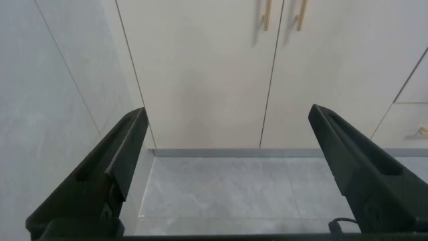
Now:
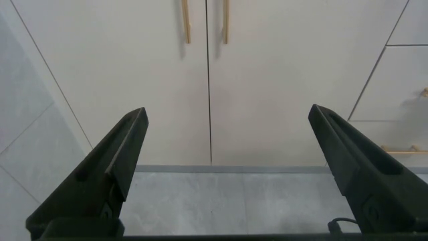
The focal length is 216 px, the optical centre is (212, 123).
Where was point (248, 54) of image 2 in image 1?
[313, 41]
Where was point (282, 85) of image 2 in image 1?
[338, 69]
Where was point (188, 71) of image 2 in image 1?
[258, 56]
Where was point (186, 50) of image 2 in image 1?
[259, 37]
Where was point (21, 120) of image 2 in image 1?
[108, 101]
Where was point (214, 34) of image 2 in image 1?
[287, 22]
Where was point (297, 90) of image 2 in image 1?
[351, 73]
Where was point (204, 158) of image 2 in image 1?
[253, 142]
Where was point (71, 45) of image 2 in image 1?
[157, 33]
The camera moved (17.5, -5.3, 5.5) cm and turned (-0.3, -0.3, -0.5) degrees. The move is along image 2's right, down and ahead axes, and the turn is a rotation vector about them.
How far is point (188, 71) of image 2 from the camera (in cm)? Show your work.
Same point in image 1: (258, 56)
Lens distortion: small
Corrected for the turn = (258, 56) rotated by (0.3, 0.3, 0.5) degrees = (260, 55)
Shift in x = 260 - 188 = 72 px
Pixels from centre = 260 - 212 = 48 px
Depth = (focal length * move right - pixels from centre * move ahead) / shift = (216 * 17.5 - 48 * 5.5) / 72 = (3780 - 264) / 72 = 3516 / 72 = 48.8 cm
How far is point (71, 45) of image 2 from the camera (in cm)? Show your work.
Same point in image 1: (157, 33)
Lens distortion: small
Corrected for the turn = (157, 33) rotated by (0.3, 0.3, 0.5) degrees = (159, 31)
Shift in x = 159 - 71 = 88 px
Pixels from centre = 159 - 212 = -53 px
Depth = (focal length * move right - pixels from centre * move ahead) / shift = (216 * 17.5 - (-53) * 5.5) / 88 = (3780 - (-291.5)) / 88 = 4071.5 / 88 = 46.3 cm
